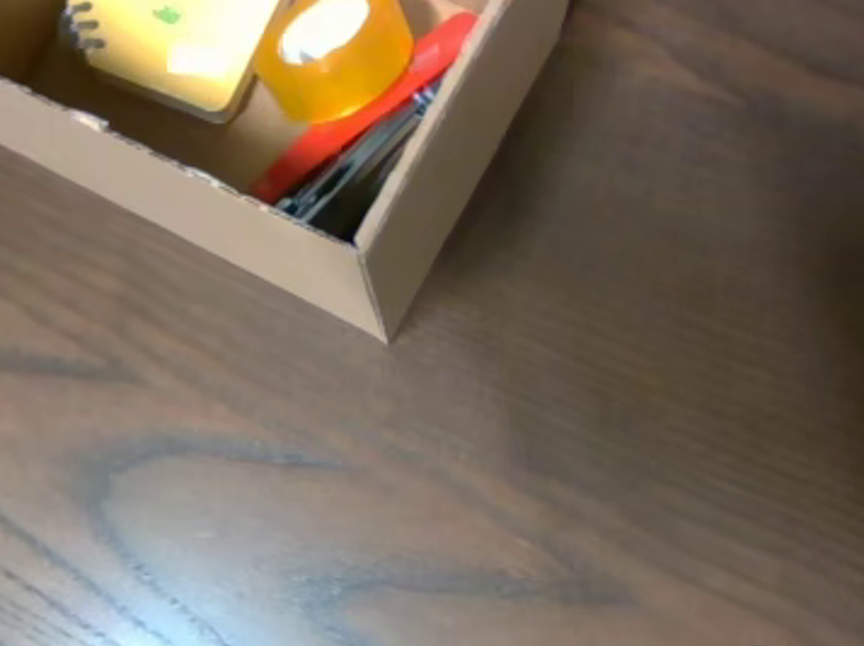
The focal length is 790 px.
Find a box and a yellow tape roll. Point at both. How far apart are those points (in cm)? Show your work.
Box: at (10, 54), depth ~ 31.2 cm
Yellow tape roll: at (332, 56), depth ~ 26.1 cm
Offset across the image ~ 13.1 cm
Depth offset = 31.2 - 26.1 = 5.1 cm
Total distance = sqrt(offset across the image**2 + depth offset**2) = sqrt(13.1**2 + 5.1**2) = 14.1 cm
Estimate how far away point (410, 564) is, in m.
0.279
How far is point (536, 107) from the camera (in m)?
0.292
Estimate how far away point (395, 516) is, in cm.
28.1
